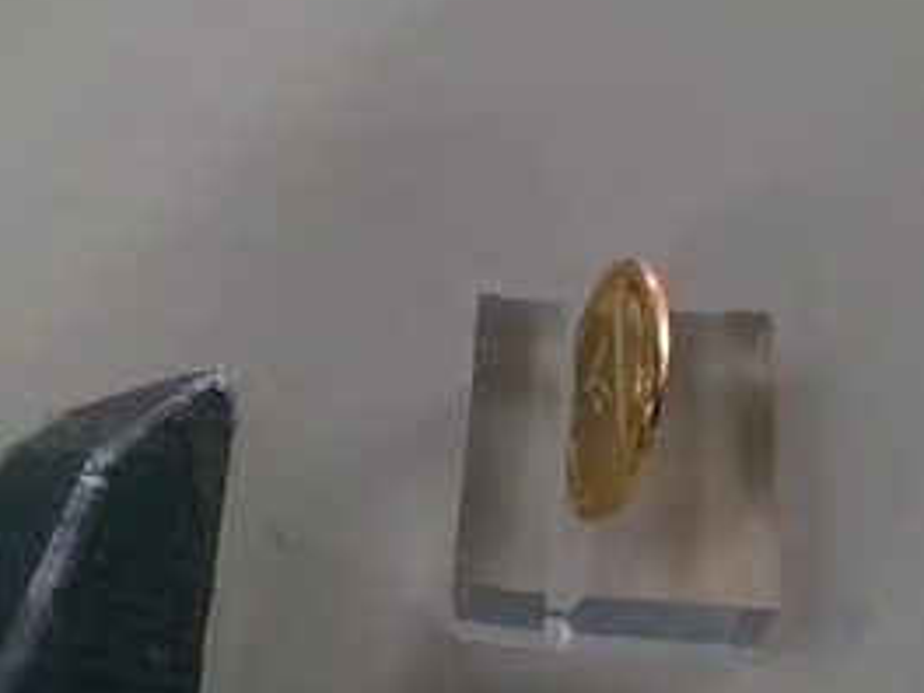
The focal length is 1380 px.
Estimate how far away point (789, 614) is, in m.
0.129
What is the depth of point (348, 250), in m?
0.148
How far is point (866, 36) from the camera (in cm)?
16.6
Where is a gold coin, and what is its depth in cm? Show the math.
Position in the image: (614, 386)
Edges: (614, 514), (628, 259)
Apparent size = √((628 − 614)² + (514 − 259)²) = 255 px
True size ≈ 2.2 cm
Depth = focal length × true size / apparent size = 1380 × 2.2 / 255 = 11.9 cm
